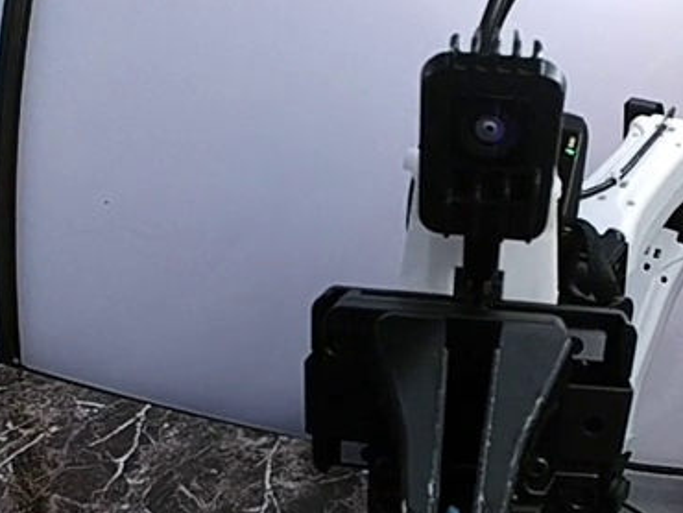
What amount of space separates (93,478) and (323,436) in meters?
0.497

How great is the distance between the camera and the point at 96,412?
0.722 m

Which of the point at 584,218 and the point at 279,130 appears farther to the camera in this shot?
the point at 279,130

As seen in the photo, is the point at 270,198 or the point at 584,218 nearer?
the point at 584,218

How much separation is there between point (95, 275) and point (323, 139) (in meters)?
0.366

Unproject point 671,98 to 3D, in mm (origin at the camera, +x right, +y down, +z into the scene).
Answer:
(362, -183, 626)

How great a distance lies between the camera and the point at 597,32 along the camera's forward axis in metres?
0.627

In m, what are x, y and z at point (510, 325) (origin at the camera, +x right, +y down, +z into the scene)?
(0.046, 0.019, 0.166)

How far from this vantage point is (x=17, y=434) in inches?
25.32

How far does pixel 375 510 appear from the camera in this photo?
0.571 feet

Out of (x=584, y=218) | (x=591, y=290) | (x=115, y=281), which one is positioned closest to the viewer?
(x=591, y=290)

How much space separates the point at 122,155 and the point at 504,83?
0.708 metres

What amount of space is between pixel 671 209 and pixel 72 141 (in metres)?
0.710

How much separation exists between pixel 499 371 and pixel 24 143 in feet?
2.713

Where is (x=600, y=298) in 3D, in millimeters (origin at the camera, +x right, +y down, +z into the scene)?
(127, 20, 293)

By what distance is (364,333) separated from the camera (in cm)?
18.2

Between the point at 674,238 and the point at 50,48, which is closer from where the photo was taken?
the point at 674,238

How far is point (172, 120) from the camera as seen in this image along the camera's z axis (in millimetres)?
748

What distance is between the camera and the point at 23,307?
0.859 meters

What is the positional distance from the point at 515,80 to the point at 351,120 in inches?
22.54

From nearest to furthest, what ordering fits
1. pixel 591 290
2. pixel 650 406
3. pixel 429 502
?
pixel 429 502, pixel 591 290, pixel 650 406

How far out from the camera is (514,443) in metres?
0.131

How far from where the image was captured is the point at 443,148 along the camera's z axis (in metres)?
0.158
